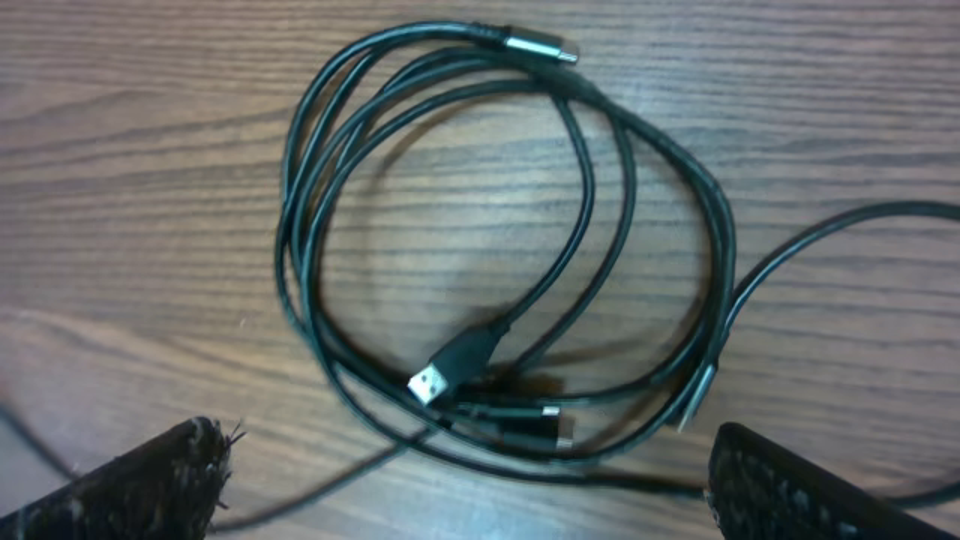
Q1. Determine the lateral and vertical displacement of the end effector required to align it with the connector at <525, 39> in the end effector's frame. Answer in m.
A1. right by 0.019 m, then up by 0.074 m

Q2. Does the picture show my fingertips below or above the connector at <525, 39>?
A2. below

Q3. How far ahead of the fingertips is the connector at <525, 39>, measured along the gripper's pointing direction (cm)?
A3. 14.0 cm

